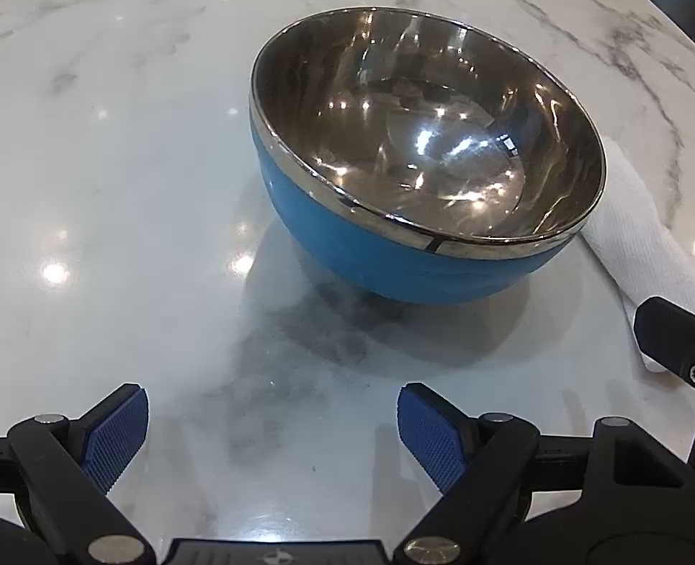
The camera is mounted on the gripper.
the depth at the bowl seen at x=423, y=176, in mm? About 200 millimetres
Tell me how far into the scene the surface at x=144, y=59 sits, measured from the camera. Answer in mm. About 279 millimetres
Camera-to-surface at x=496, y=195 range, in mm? About 197 millimetres
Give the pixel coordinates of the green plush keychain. Not in view
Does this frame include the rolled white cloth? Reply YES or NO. YES
